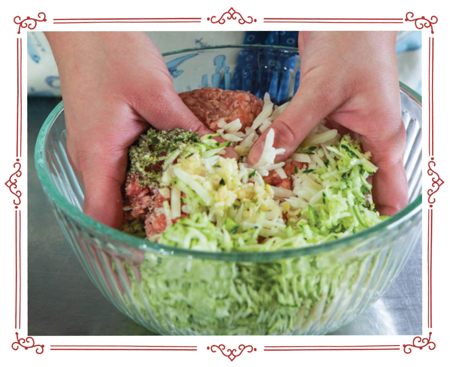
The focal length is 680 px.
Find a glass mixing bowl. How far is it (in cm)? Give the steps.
Position in the image: (237, 275)
Endpoints: (56, 216), (412, 245)
Apparent span = √((412 − 56)² + (245 − 216)²) = 357 px
True span ≈ 24.5 cm
Distance from the camera = focal length × true span / apparent span = 680 × 24.5 / 357 = 46.7 cm
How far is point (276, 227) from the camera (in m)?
0.477
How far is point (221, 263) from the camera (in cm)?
42.4
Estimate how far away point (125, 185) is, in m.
0.527
